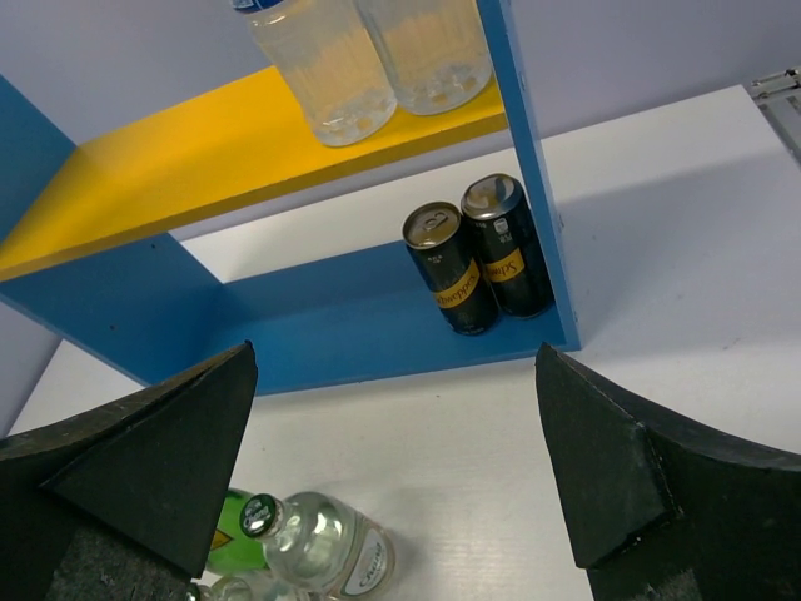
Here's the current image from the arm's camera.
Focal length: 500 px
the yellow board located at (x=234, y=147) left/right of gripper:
Left.
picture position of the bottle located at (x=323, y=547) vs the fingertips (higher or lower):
Lower.
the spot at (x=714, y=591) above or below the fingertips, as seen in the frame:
Below.
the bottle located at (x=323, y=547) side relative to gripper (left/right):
Left.
